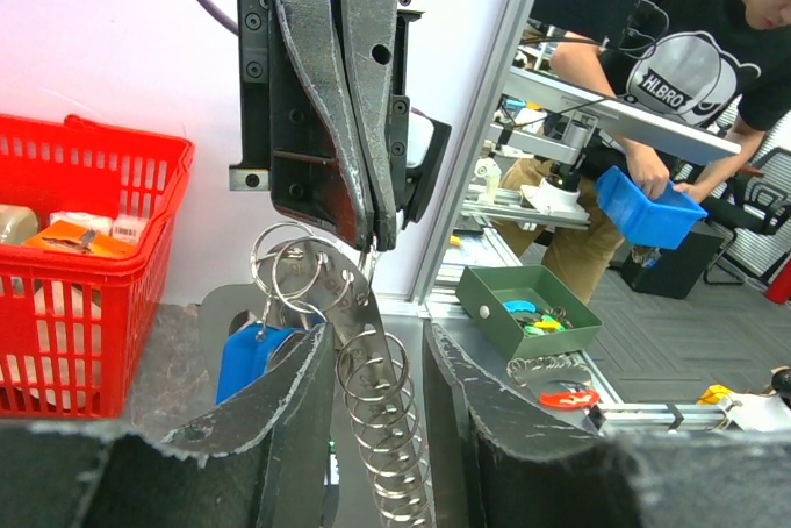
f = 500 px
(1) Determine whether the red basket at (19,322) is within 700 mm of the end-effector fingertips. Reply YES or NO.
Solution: YES
